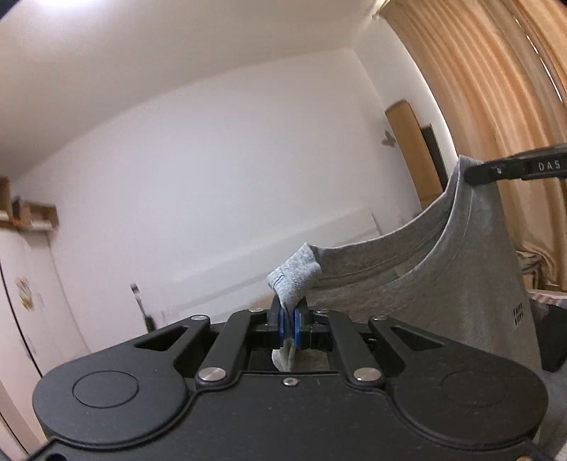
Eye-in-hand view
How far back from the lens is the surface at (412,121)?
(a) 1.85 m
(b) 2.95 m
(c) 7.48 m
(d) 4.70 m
(a)
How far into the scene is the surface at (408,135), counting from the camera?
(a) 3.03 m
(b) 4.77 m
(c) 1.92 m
(c)
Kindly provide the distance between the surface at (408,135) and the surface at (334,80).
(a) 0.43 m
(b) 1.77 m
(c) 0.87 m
(c)
